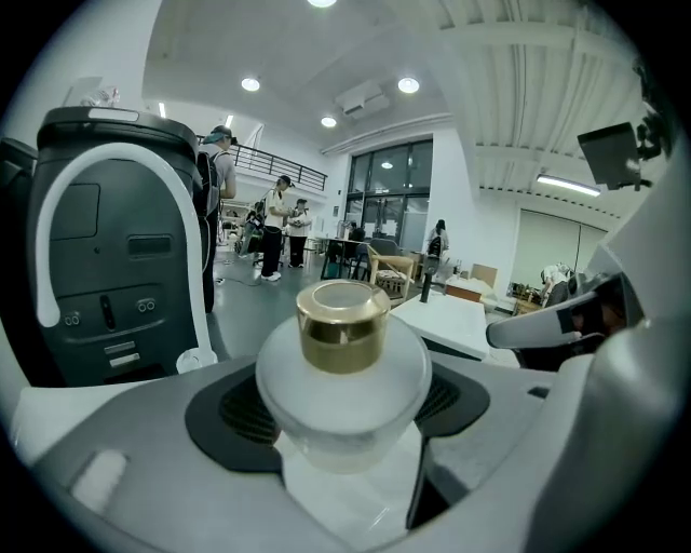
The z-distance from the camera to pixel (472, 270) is 3.4 meters.
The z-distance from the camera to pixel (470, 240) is 3.4 meters.
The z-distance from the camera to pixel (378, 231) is 5.4 meters.
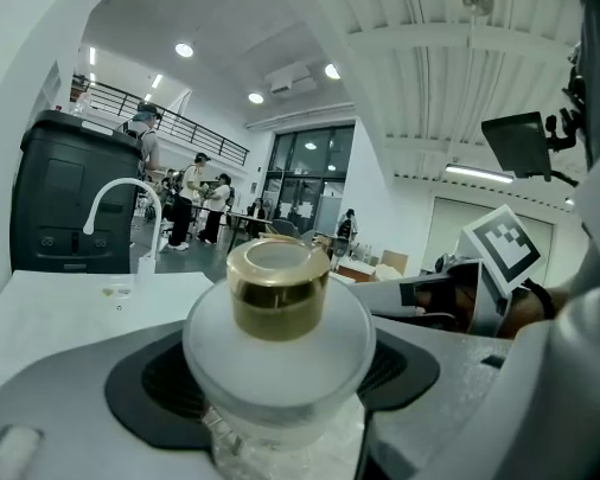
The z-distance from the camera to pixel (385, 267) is 4.0 meters.
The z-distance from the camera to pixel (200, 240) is 3.5 meters.
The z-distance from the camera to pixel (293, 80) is 4.0 meters.
